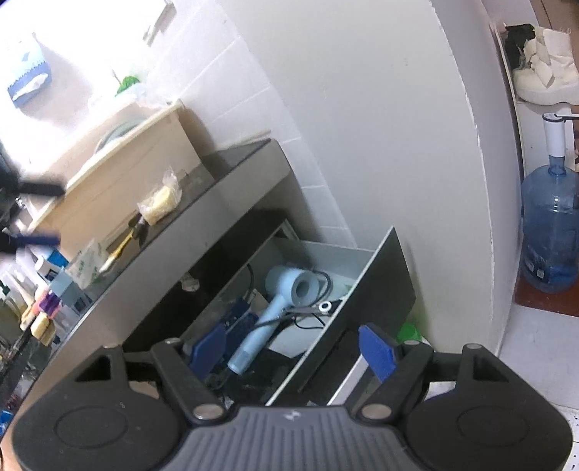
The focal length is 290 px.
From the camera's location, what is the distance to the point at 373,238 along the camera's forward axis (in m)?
0.517

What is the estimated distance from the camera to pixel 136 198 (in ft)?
1.747

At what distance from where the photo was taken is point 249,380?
1.560ft

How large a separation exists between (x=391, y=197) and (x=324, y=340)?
235 mm

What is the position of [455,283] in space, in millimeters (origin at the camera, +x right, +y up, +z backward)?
(293, -79, -442)

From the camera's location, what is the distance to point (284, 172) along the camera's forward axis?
0.516 m

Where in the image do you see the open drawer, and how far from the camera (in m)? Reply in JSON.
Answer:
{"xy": [388, 284], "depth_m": 0.425}

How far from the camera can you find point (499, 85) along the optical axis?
486 mm

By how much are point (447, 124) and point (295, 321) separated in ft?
1.446

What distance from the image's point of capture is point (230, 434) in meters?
0.047

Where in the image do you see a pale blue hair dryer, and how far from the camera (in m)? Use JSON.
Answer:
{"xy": [283, 304], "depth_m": 0.550}

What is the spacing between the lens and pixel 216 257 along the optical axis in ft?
2.008

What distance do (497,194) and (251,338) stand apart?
49.8 cm

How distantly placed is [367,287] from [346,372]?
0.397ft

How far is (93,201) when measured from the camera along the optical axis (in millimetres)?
467

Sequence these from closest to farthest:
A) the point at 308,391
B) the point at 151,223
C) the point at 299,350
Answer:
the point at 308,391, the point at 151,223, the point at 299,350

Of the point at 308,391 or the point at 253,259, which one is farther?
the point at 253,259

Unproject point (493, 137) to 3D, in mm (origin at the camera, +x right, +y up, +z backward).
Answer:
(303, 154, -332)

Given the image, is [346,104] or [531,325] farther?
[531,325]
